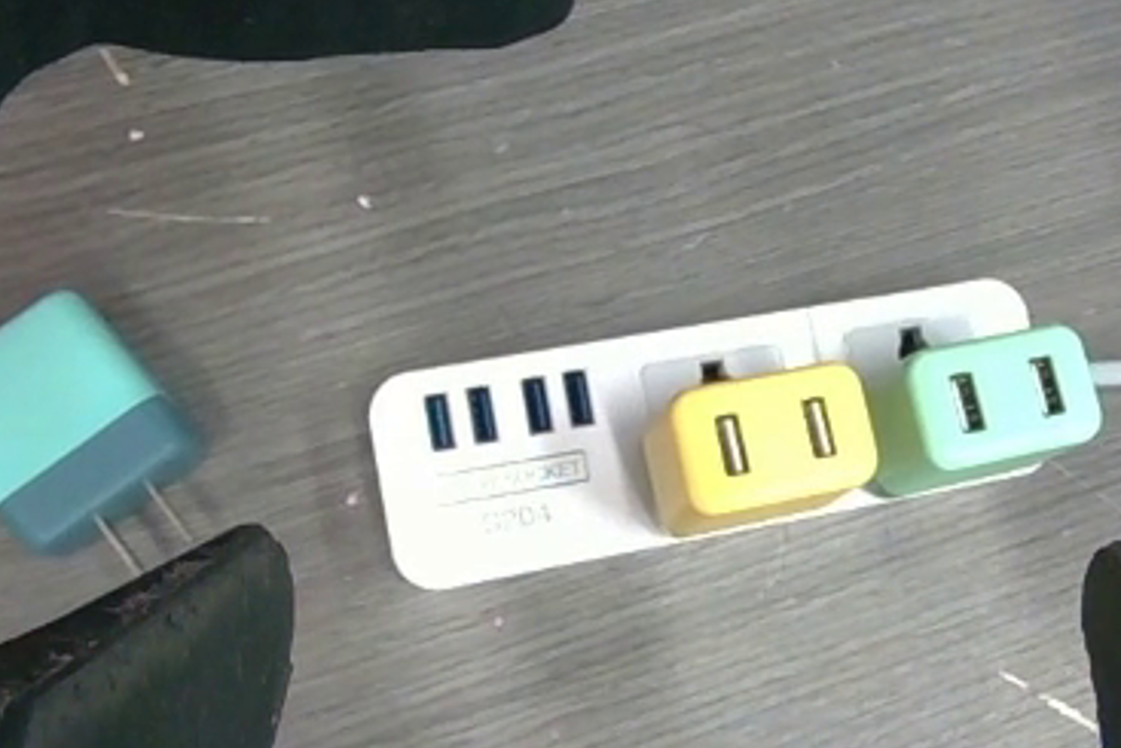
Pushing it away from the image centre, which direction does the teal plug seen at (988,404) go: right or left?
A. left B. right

B

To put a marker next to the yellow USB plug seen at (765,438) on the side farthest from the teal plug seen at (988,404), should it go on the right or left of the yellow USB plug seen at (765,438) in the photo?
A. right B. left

B

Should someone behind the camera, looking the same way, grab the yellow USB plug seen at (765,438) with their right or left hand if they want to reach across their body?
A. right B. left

B

